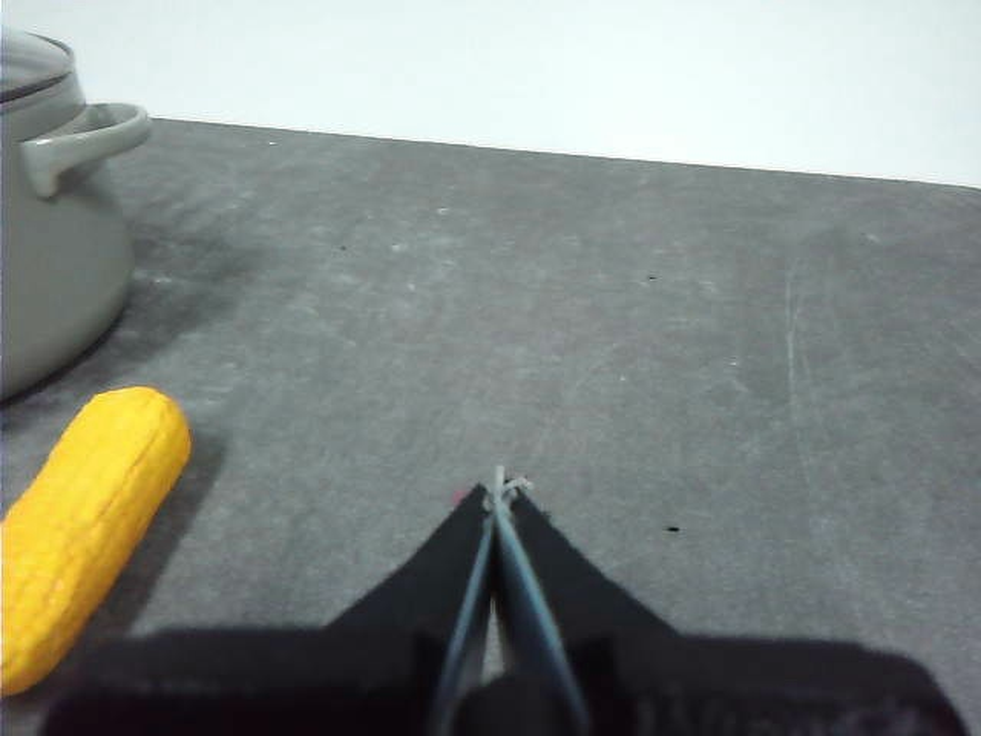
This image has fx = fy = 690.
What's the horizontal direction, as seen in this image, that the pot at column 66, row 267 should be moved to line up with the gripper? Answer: Right.
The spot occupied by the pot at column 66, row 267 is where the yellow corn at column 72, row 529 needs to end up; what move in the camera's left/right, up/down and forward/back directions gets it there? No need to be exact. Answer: Left by 59 mm; up by 100 mm; forward by 91 mm.
